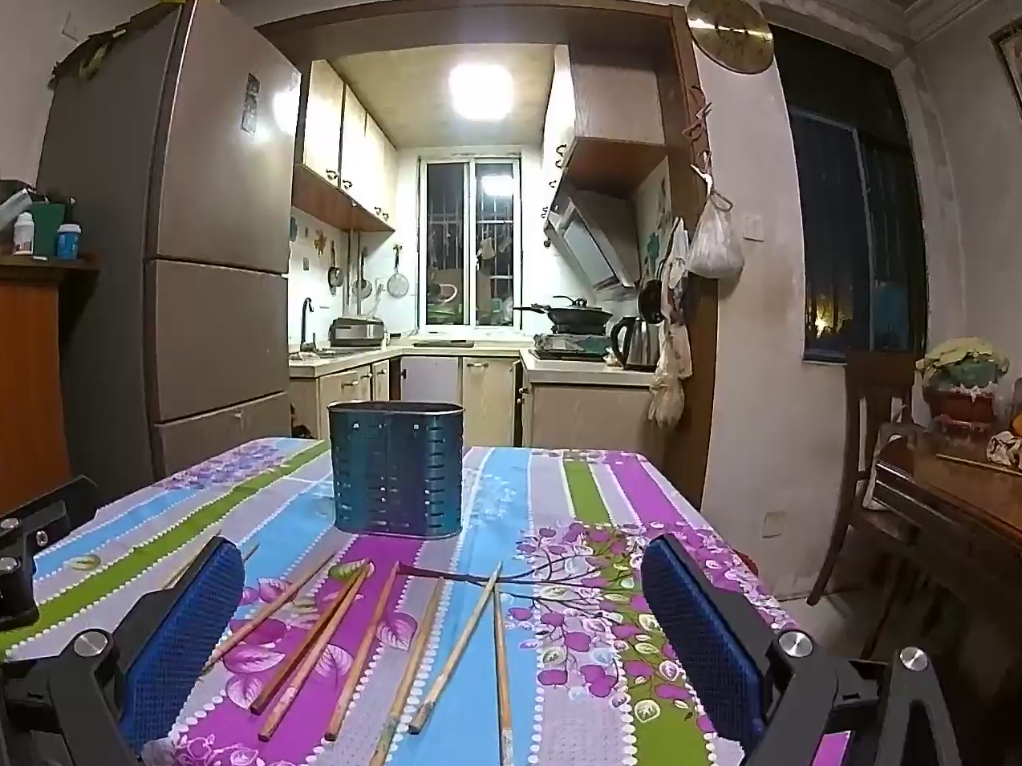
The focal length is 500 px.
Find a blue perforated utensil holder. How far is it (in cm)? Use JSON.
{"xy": [398, 455], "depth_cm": 51.8}
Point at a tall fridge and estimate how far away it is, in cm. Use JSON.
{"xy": [170, 143], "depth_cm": 85.0}
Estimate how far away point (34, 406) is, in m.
0.798
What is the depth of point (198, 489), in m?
0.656
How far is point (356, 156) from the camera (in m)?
2.580
